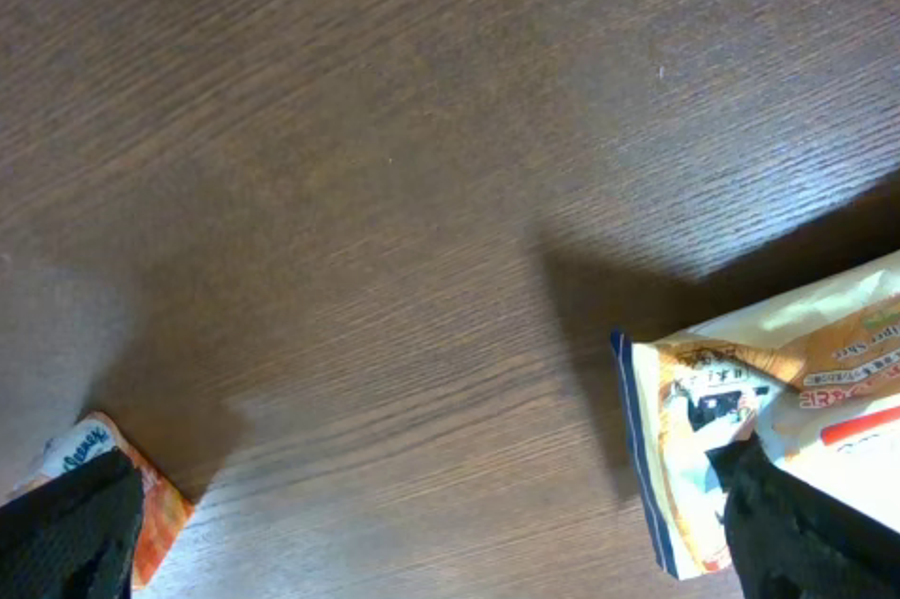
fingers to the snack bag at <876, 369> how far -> Approximately 19.7 centimeters.
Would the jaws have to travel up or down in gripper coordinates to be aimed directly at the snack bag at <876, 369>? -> Down.
